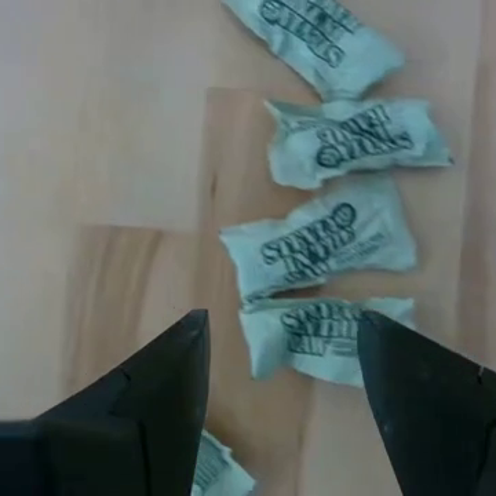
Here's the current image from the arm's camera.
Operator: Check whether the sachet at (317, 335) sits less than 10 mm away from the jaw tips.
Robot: No
